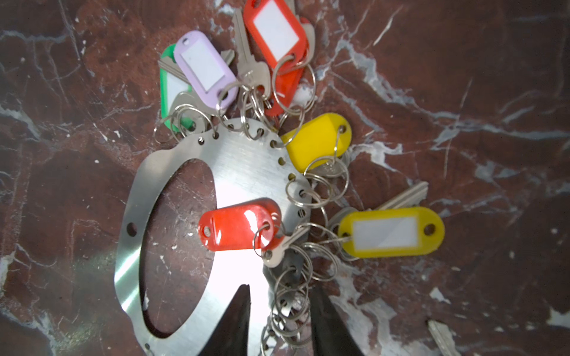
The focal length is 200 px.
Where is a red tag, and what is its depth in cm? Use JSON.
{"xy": [228, 226], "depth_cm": 11.2}
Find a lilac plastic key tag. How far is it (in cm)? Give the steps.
Pixel: (208, 73)
Endpoints: (181, 37), (220, 91)
Size in pixels = sqrt((220 - 181)^2 + (91 - 37)^2) = 67 px
Actual size ≈ 4.0 cm
Distance from the camera = focal length * actual size / size in pixels = 200 * 4.0 / 67 = 11.9 cm
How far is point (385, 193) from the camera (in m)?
0.10
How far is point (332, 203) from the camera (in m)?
0.11
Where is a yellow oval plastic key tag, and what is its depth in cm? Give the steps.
Pixel: (406, 231)
Endpoints: (350, 236), (444, 228)
Size in pixels = sqrt((444 - 350)^2 + (236 - 228)^2) = 94 px
Actual size ≈ 4.4 cm
Distance from the camera = focal length * actual size / size in pixels = 200 * 4.4 / 94 = 9.4 cm
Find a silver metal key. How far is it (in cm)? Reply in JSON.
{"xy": [254, 74], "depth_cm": 11.3}
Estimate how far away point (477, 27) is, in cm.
9.1
